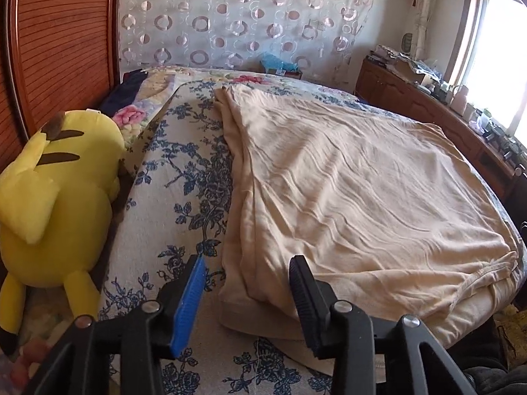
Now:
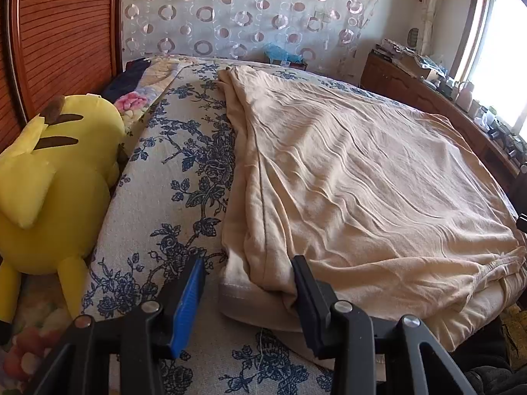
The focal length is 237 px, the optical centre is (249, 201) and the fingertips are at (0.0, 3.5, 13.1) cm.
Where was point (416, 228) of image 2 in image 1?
[401, 243]
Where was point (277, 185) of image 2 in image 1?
[271, 207]
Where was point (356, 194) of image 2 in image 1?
[345, 213]
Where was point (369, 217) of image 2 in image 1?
[356, 235]
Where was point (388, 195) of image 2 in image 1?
[376, 211]
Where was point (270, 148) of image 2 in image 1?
[265, 171]
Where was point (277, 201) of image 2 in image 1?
[271, 222]
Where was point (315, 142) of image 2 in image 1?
[307, 164]
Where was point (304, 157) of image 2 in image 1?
[296, 179]
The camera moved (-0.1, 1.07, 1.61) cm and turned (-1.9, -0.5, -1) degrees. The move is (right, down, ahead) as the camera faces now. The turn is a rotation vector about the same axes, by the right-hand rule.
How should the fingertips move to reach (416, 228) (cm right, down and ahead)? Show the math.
Same point in image 1: (401, 243)
Lens distortion: too large to triangulate
Depth by eye ≈ 14.8 cm
Right of the camera ≈ 12.9 cm
Down from the camera ≈ 2.1 cm
From the fingertips = (right, down, depth) - fingertips = (12.9, 2.1, 14.8) - (0.0, 3.5, 13.1) = (12.9, -1.4, 1.7) cm
Between the fingers? no
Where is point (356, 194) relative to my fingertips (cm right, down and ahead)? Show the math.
Same point in image 1: (345, 213)
Lens distortion: too large to triangulate
Depth by eye ≈ 16.4 cm
Right of the camera ≈ 8.0 cm
Down from the camera ≈ -0.5 cm
From the fingertips = (right, down, depth) - fingertips = (8.0, -0.5, 16.4) - (0.0, 3.5, 13.1) = (8.0, -4.0, 3.3) cm
Between the fingers? no
